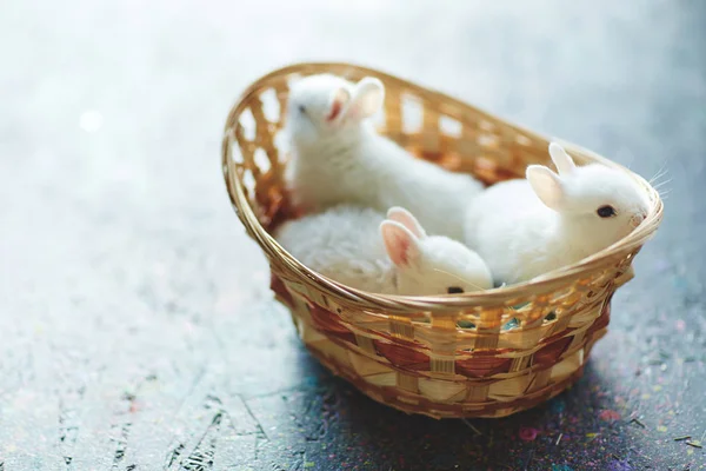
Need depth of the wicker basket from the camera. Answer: I'd say 581 millimetres.
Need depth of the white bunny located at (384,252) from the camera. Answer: I'd say 670 millimetres.
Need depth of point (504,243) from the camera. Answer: I'd say 665 millimetres.
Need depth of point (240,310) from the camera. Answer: I'd say 746 millimetres.
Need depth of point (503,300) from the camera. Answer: I'd say 561 millimetres.
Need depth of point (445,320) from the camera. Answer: I'd say 577 millimetres.
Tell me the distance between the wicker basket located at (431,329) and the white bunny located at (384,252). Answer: Around 99 millimetres.
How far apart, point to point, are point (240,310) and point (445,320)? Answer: It comes to 206 millimetres.
